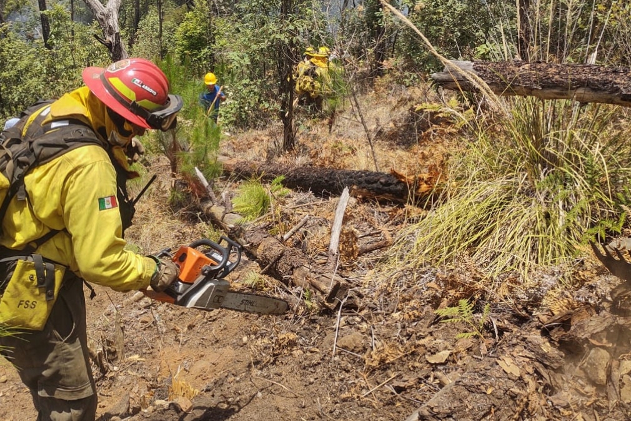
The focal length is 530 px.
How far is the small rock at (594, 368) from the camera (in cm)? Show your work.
Endpoints: (599, 347), (593, 383)
Real size ≈ 18.5 cm
Size in pixels = √((599 - 593)² + (383 - 347)²) = 36 px
Distance = focal length × real size / size in pixels = 530 × 18.5 / 36 = 272.4 cm
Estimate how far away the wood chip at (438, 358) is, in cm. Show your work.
Endpoints: (426, 360), (451, 352)
Real size ≈ 15.3 cm
Size in pixels = √((451 - 426)² + (360 - 352)²) = 26 px
Distance = focal length × real size / size in pixels = 530 × 15.3 / 26 = 311.9 cm
